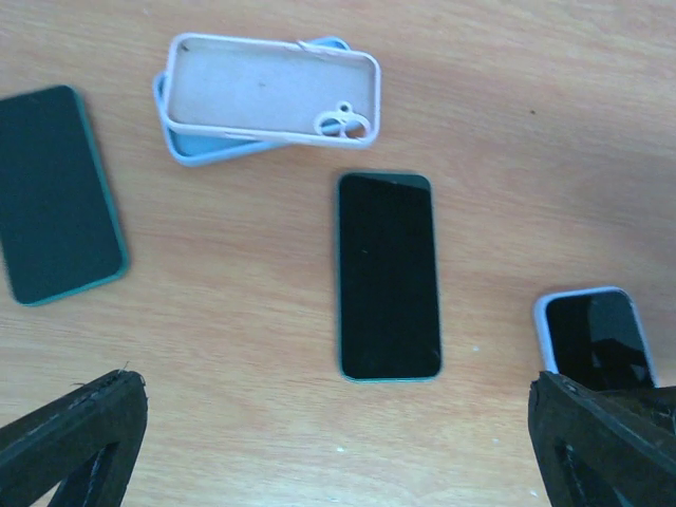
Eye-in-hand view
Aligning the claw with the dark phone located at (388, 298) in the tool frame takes 3.3 cm to the right and 8.1 cm down.
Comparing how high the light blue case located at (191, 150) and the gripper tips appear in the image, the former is higher.
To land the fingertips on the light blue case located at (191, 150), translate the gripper 10.5 cm to the left, 0.8 cm up and 22.0 cm forward.
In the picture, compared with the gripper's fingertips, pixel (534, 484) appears lower.
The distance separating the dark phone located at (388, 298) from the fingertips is 19.2 cm.
